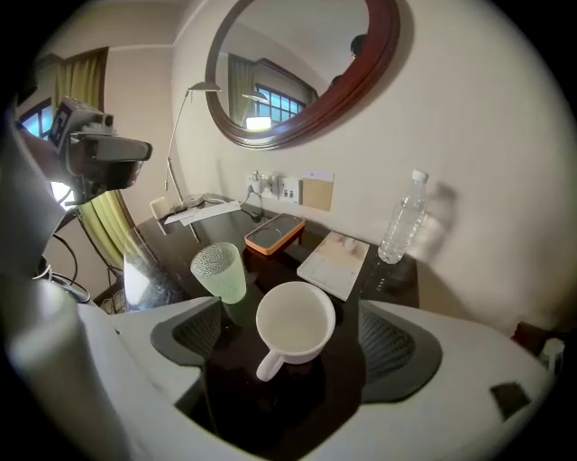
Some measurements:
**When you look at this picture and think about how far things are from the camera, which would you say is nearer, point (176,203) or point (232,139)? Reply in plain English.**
From the camera's viewpoint, the closer of point (176,203) and point (232,139) is point (232,139).

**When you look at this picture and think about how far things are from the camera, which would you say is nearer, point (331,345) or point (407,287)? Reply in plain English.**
From the camera's viewpoint, the closer of point (331,345) and point (407,287) is point (331,345).

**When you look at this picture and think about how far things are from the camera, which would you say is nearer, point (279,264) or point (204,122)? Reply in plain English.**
From the camera's viewpoint, the closer of point (279,264) and point (204,122) is point (279,264).

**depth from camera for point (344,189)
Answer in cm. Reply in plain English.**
The camera sees point (344,189) at a depth of 35.2 cm.

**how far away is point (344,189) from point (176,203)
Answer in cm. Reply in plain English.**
The Euclidean distance from point (176,203) to point (344,189) measures 81.7 cm.

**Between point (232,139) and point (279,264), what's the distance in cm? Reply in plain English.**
Between point (232,139) and point (279,264), the distance is 52.8 cm.

